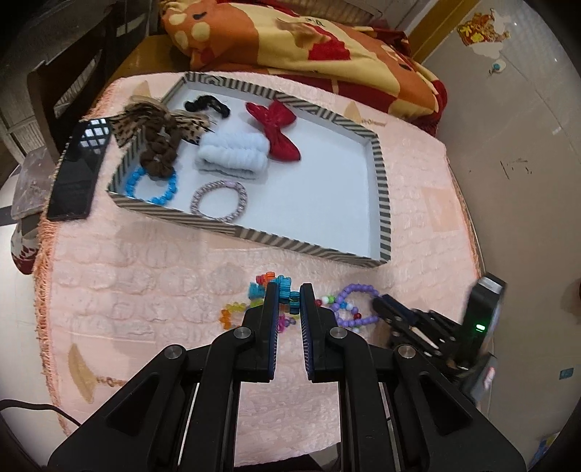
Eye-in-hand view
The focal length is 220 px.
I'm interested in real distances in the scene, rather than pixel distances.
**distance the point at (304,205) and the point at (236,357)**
227 millimetres

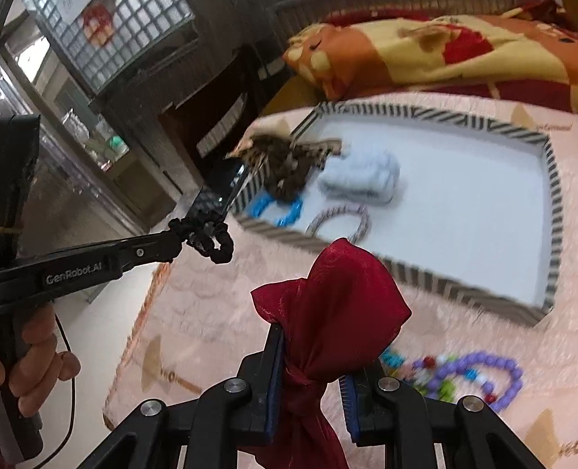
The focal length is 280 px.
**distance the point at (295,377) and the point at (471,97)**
413 millimetres

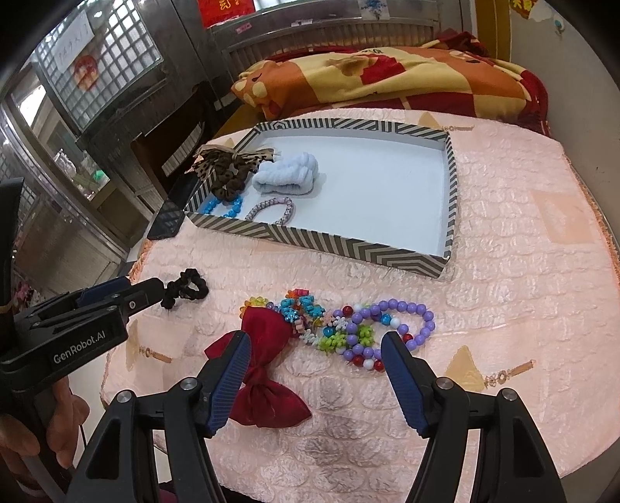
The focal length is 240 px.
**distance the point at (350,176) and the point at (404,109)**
215 millimetres

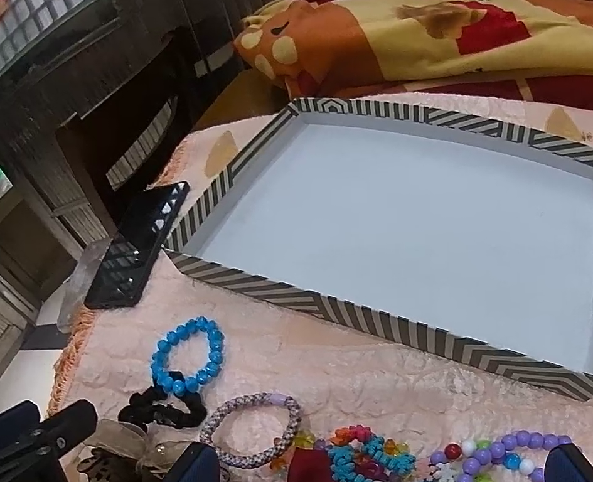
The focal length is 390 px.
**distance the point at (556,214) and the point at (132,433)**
356 millimetres

